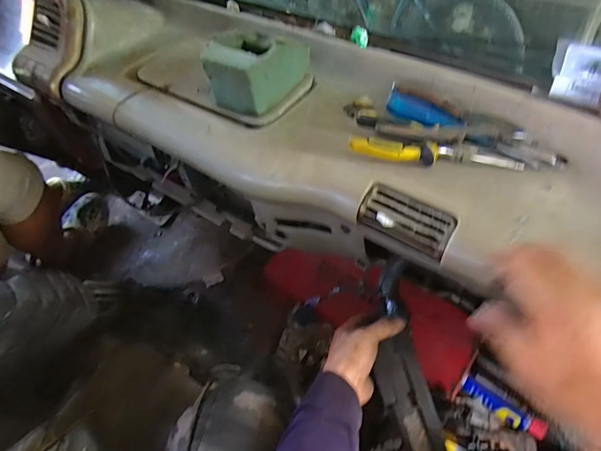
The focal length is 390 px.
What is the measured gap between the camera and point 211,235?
45.47 inches

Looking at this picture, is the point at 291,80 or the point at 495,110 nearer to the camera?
the point at 495,110

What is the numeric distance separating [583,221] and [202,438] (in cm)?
46.0

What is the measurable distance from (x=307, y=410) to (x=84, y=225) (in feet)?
3.276

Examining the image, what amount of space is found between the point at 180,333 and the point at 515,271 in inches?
30.47

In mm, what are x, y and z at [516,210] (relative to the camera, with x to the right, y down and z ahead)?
(229, -15, 400)

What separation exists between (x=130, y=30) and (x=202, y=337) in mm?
648

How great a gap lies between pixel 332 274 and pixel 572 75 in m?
0.624

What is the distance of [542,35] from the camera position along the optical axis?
58.91 inches

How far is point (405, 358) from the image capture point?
0.515 m

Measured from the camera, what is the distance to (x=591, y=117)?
416 millimetres

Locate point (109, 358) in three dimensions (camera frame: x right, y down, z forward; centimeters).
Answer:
(-31.3, 22.0, 67.5)

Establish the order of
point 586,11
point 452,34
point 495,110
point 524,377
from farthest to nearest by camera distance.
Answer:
1. point 452,34
2. point 586,11
3. point 495,110
4. point 524,377

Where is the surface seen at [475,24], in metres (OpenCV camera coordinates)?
(0.745, -0.853, 1.624)

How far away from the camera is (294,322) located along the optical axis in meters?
0.958

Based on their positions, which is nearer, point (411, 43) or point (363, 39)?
point (363, 39)

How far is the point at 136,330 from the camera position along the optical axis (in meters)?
0.793

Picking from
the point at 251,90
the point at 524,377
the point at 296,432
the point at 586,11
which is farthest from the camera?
the point at 586,11

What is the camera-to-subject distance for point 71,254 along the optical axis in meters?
1.137

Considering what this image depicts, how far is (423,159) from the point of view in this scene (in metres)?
0.445

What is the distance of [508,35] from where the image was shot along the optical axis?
157.3 centimetres

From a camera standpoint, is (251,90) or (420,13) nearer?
(251,90)

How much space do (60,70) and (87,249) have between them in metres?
0.640
